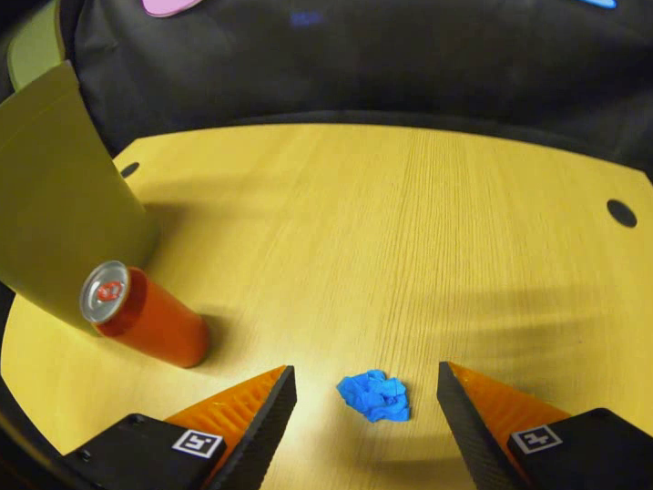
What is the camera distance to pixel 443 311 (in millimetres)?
204

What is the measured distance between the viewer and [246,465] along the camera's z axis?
6.8 centimetres

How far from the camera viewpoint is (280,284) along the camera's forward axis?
0.24 metres

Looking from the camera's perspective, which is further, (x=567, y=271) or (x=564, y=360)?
(x=567, y=271)

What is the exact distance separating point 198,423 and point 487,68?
2.185 ft

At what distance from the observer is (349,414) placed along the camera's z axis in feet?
0.55

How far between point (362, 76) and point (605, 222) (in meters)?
0.51

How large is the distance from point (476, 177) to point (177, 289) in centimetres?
33.2

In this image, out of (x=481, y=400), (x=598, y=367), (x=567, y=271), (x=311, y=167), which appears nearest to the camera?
(x=481, y=400)

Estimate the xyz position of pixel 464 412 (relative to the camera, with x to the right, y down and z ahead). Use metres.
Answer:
(0.052, 0.074, 0.090)

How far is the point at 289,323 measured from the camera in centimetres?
21.6

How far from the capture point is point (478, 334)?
0.19 meters

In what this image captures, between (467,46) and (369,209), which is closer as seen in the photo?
(369,209)

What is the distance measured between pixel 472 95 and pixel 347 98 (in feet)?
0.83

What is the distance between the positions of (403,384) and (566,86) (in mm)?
664

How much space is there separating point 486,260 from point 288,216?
0.613ft

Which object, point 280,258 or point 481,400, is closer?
point 481,400

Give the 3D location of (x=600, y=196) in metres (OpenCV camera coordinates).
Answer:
(0.339, -0.079, 0.255)

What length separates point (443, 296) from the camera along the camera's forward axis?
212mm

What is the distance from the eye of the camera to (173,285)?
254 millimetres

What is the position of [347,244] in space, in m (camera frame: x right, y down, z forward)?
(0.018, -0.001, 0.256)

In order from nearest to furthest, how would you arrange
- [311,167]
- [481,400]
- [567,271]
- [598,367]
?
[481,400] < [598,367] < [567,271] < [311,167]

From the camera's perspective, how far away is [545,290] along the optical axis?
7.80 inches
